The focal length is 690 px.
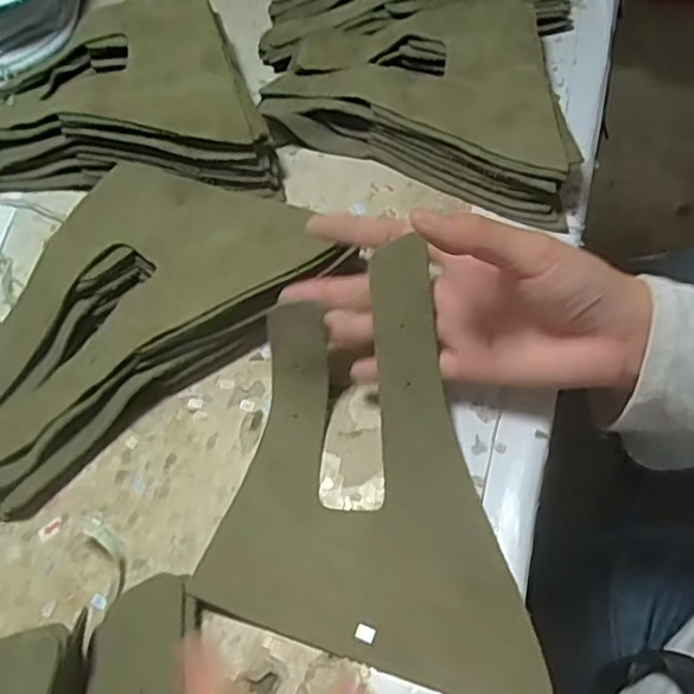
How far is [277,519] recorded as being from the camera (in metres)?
0.33

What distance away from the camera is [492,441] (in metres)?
0.33

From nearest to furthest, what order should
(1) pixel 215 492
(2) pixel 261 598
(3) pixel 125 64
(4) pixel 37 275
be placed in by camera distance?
(2) pixel 261 598
(1) pixel 215 492
(4) pixel 37 275
(3) pixel 125 64

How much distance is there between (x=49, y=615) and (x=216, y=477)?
89mm

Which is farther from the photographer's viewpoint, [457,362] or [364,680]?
[457,362]

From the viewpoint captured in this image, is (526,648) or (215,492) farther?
(215,492)

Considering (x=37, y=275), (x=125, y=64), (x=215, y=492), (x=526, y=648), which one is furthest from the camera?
(x=125, y=64)

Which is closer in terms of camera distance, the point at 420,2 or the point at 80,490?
the point at 80,490

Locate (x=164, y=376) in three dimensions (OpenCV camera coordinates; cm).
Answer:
(-9.3, 1.5, 36.4)

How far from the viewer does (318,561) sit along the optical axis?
31.7 centimetres

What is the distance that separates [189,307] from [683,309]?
0.774 feet

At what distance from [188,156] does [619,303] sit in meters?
0.27

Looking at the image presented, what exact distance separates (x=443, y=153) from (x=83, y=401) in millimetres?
240

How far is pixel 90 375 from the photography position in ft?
1.17

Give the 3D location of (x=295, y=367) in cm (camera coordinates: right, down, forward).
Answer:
(-2.5, 1.0, 34.7)

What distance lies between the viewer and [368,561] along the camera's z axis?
0.31m

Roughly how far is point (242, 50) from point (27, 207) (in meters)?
0.19

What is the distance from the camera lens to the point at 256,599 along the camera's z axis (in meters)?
0.31

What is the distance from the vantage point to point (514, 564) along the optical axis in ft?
1.00

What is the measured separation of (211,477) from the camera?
34.8cm

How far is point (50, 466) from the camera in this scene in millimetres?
352

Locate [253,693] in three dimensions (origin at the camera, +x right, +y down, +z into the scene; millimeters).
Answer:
(-37, 140, 296)

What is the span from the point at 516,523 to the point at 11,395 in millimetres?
261
